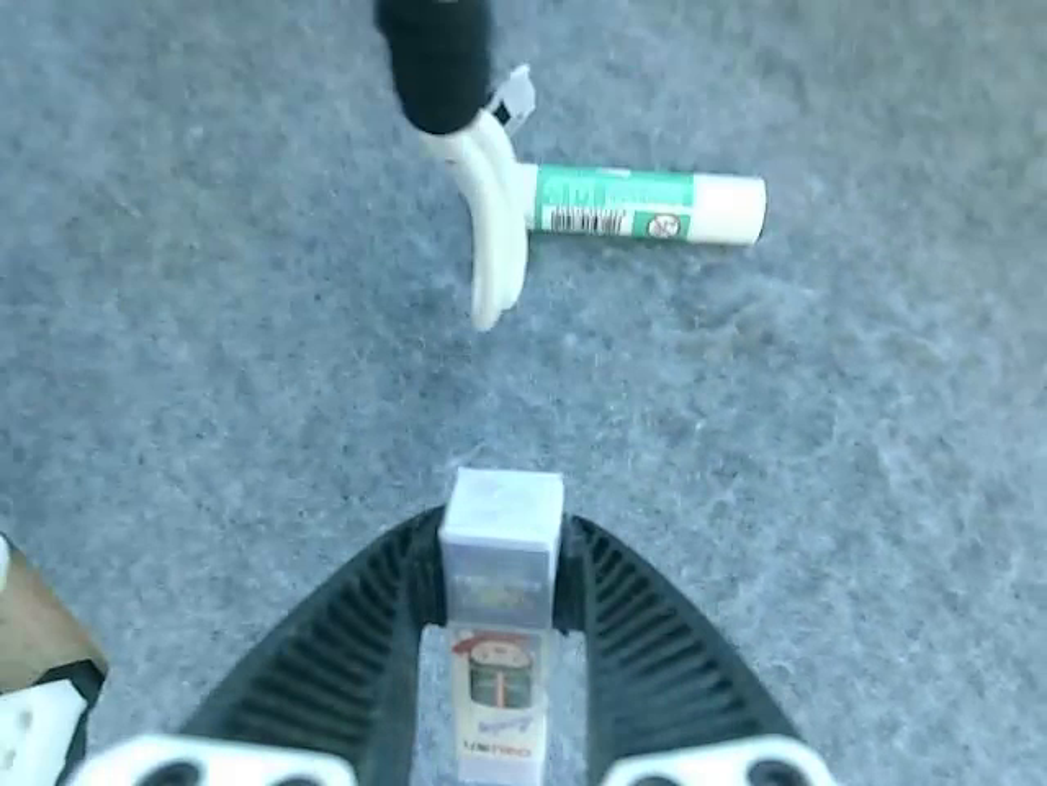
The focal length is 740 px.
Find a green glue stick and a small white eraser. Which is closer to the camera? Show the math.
Green glue stick: at (647, 203), depth ≈ 21.9 cm
Small white eraser: at (503, 531), depth ≈ 11.7 cm
Depths: 11.7 < 21.9
Closer: small white eraser
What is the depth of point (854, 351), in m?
0.228
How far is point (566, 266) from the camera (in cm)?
23.2
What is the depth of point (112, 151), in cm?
24.0
